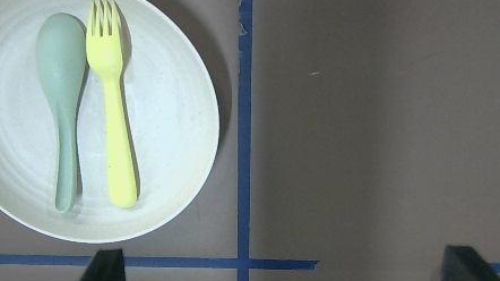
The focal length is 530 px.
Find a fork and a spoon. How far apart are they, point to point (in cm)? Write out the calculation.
Fork: at (103, 42), depth: about 36.4 cm
Spoon: at (60, 41), depth: about 36.8 cm
Gap in the image plane: about 3.1 cm
Depth gap = 36.8 - 36.4 = 0.4 cm
Straight-line distance = sqrt(gap in the image plane^2 + depth gap^2) = sqrt(3.1^2 + 0.4^2) = 3.1 cm
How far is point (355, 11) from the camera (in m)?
0.369
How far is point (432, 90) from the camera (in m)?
0.386
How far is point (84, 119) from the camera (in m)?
0.400
